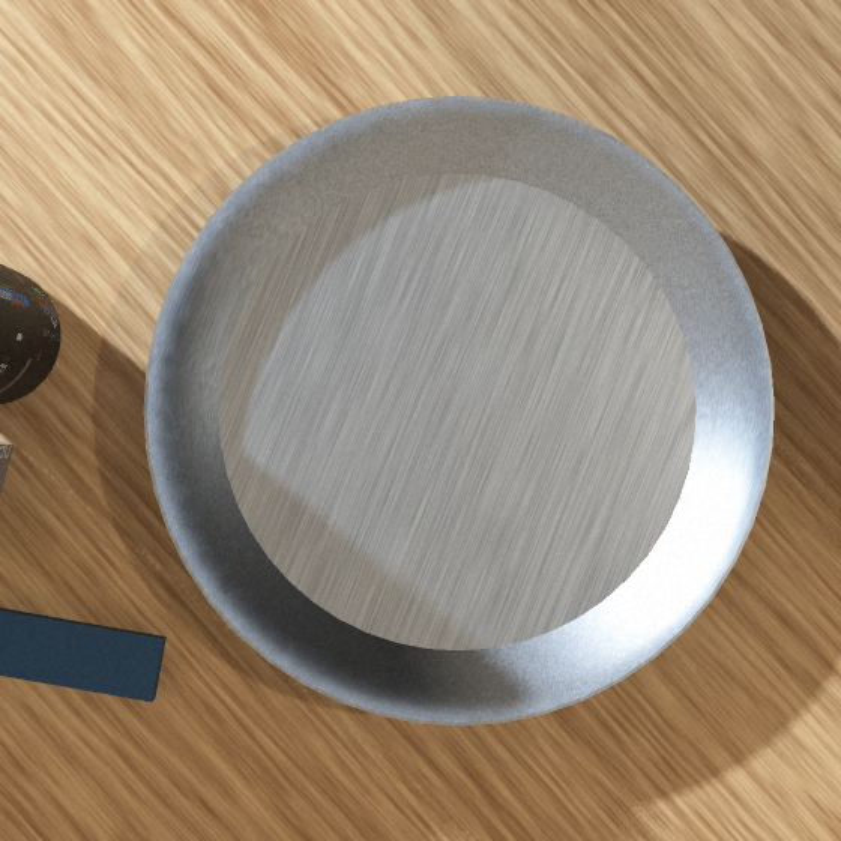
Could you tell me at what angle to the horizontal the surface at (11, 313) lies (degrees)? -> 90
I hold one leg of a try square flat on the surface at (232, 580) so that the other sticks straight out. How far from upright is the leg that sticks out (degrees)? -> 41
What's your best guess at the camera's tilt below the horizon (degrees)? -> 88
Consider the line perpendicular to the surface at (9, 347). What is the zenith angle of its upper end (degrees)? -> 90
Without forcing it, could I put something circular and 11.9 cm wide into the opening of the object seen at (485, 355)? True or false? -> true
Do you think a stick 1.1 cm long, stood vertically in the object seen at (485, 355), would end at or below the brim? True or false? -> true
